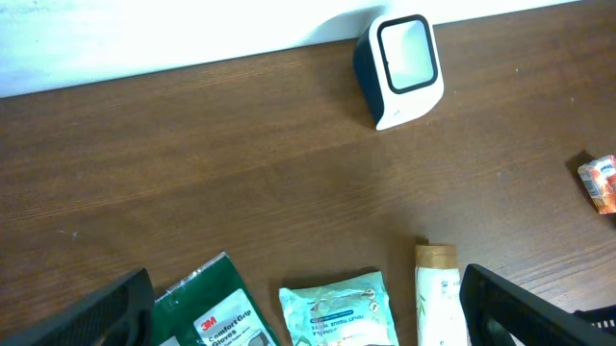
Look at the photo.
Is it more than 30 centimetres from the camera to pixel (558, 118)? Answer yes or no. Yes
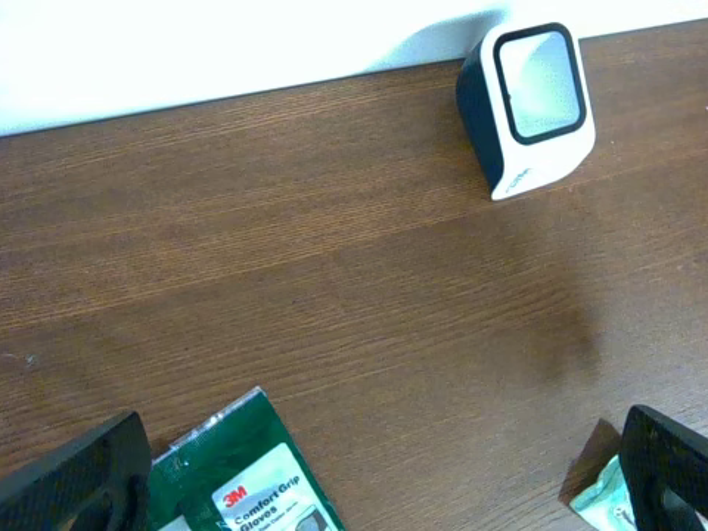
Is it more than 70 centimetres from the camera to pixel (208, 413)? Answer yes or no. No
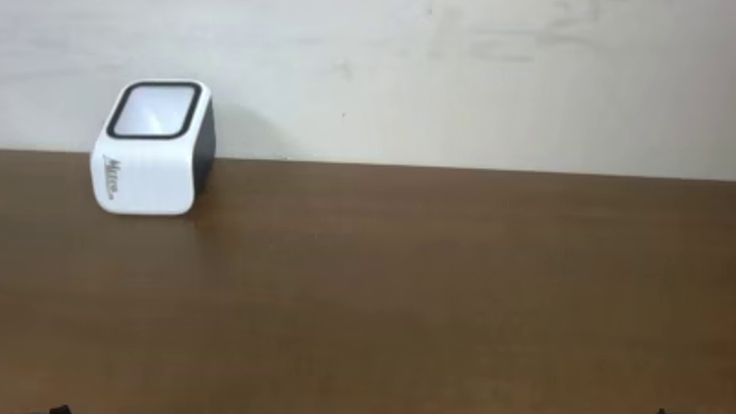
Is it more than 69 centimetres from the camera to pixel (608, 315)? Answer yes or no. No
